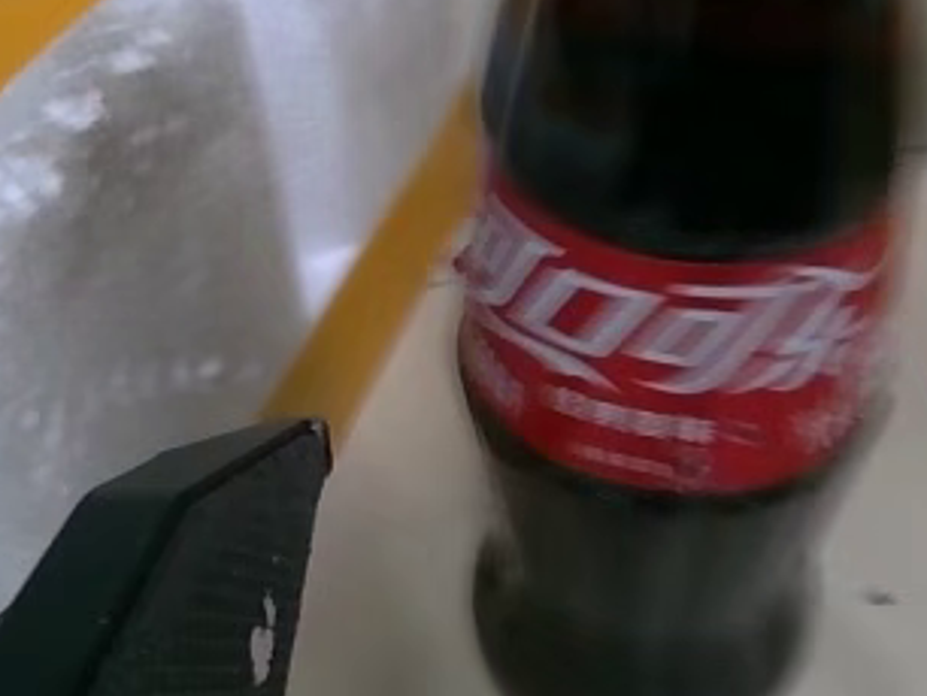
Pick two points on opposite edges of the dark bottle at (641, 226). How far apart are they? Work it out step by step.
Real size ≈ 4.9 cm
Edge pixels: (480, 216), (891, 243)
Size in the image = sqrt((891 - 480)^2 + (243 - 216)^2) = 412 px
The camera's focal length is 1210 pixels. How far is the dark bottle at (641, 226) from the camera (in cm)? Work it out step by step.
Distance from the camera = focal length * real size / size in the image = 1210 * 4.9 / 412 = 14.4 cm
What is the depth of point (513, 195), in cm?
13.9
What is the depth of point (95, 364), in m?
0.160
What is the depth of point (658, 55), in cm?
12.3
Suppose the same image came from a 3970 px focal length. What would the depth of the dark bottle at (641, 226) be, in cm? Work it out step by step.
Distance from the camera = focal length * real size / size in the image = 3970 * 4.9 / 412 = 47.2 cm
